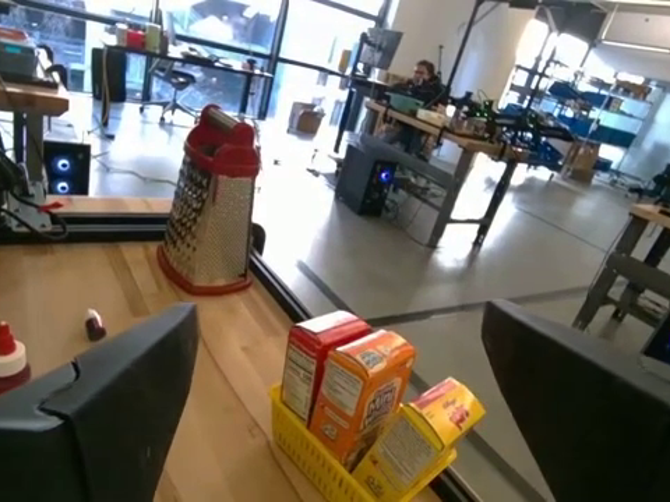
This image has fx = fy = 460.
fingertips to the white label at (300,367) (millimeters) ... 312
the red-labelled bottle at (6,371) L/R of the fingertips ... left
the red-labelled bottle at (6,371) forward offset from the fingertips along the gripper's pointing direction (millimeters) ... 186
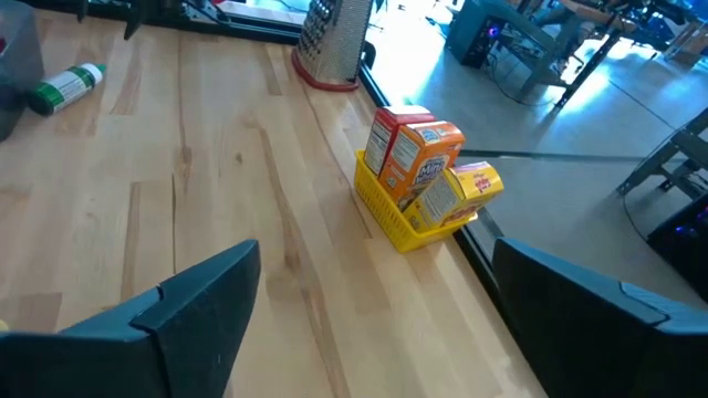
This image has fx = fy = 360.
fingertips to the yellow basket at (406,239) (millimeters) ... 335
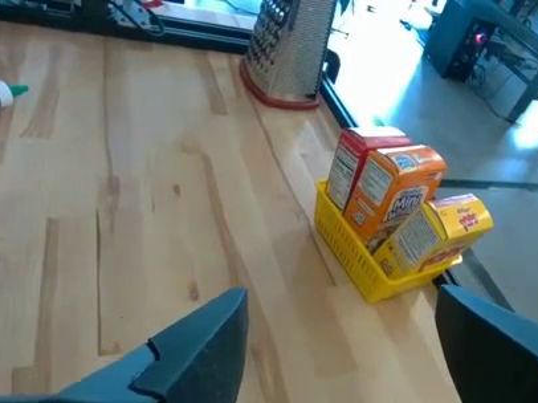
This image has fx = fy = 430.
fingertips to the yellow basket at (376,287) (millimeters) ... 336
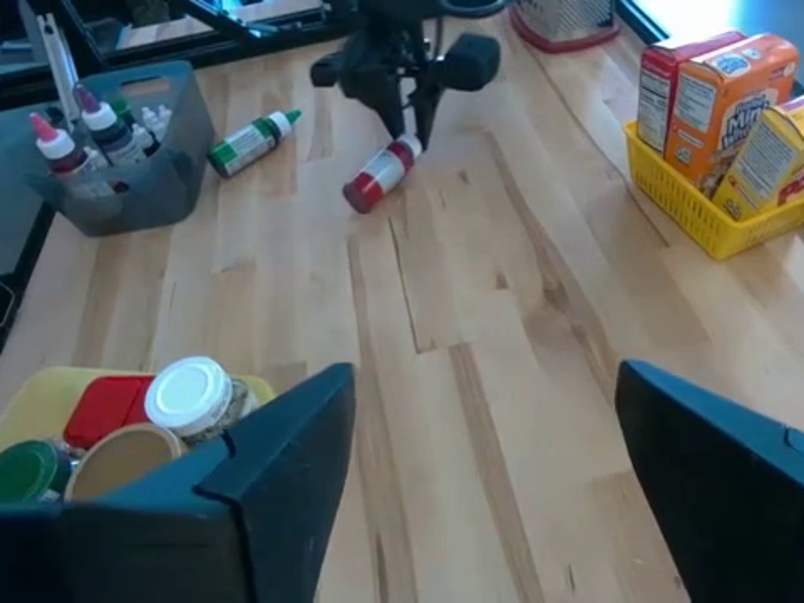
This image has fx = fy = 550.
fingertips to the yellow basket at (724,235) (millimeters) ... 384
